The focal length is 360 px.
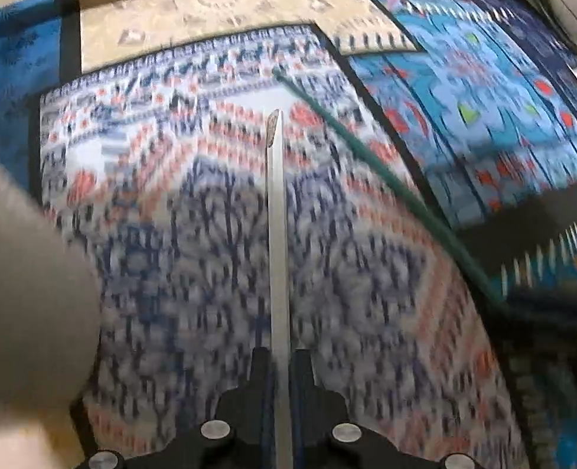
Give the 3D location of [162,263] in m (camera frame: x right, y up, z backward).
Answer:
(-0.049, -0.011, -0.135)

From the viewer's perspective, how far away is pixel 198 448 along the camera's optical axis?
67mm

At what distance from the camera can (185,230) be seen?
0.141 m

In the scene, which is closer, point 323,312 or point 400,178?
point 323,312

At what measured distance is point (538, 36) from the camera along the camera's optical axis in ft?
0.829

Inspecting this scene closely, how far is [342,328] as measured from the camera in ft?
0.439

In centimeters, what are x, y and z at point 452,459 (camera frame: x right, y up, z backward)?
(3.6, -4.8, -6.2)

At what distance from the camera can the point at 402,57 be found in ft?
0.668

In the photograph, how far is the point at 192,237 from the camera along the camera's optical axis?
0.140 metres

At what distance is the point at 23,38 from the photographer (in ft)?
0.593

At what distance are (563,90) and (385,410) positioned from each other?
296mm

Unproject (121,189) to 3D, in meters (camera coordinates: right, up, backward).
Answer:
(-0.072, 0.021, -0.145)

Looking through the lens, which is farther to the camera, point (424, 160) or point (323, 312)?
point (424, 160)

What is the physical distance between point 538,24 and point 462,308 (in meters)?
0.348

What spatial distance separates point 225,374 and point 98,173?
103 millimetres

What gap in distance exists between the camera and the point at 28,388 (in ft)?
0.245

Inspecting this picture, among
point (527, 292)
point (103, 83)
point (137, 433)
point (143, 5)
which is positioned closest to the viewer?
point (137, 433)

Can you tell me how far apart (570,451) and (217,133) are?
0.800ft

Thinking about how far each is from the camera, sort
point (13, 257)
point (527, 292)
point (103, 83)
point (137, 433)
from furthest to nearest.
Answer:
point (103, 83) → point (527, 292) → point (137, 433) → point (13, 257)

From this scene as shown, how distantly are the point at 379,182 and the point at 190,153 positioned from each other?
86mm

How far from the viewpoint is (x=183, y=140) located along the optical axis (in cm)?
15.8

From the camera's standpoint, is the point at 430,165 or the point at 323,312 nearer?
the point at 323,312

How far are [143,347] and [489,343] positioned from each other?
0.145 m
